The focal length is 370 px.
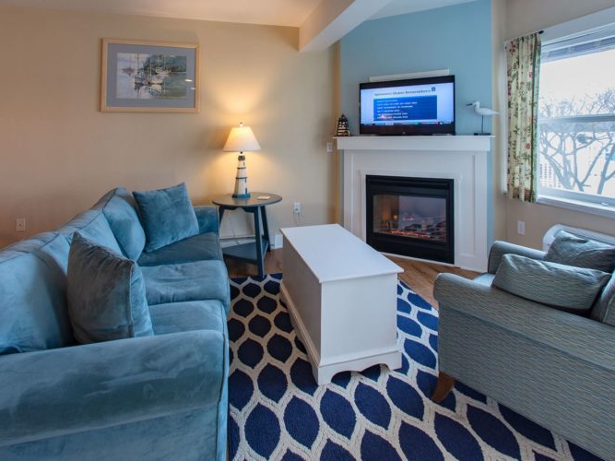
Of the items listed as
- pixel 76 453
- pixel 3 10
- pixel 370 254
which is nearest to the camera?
pixel 76 453

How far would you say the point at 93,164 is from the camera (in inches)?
143

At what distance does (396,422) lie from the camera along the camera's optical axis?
1586 mm

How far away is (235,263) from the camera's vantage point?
373 cm

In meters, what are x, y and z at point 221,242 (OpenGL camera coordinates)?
(-0.92, -0.12, -4.03)

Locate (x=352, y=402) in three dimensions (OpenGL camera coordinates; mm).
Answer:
(210, -794, -1717)

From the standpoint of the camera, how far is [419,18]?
3459mm

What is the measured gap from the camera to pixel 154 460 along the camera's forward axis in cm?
109

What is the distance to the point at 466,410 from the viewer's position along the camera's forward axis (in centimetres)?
164

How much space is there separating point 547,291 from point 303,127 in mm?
3159

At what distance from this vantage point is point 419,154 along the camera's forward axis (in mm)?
3581

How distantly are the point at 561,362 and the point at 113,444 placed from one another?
4.78ft

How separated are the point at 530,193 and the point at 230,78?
3.01m

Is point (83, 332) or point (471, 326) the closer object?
point (83, 332)

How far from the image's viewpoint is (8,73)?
11.1 feet

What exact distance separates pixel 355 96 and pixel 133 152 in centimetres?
229

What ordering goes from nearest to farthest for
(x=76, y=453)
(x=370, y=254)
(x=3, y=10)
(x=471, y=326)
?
(x=76, y=453) → (x=471, y=326) → (x=370, y=254) → (x=3, y=10)

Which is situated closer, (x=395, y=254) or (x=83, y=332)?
(x=83, y=332)

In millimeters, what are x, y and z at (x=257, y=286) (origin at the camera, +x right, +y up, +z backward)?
(-412, -463, -3108)

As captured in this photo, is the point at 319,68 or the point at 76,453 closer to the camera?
the point at 76,453

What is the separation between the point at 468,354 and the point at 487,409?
324 millimetres

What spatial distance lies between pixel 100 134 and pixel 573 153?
4153mm

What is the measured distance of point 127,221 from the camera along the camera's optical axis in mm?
2453
